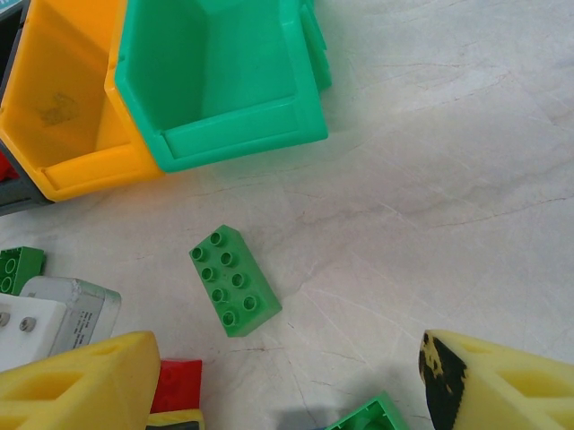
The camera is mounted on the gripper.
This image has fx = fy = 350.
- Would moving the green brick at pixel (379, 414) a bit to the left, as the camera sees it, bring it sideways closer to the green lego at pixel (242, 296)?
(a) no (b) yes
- (b) yes
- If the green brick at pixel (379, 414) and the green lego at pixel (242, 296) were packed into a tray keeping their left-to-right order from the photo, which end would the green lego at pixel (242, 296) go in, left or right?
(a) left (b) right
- (a) left
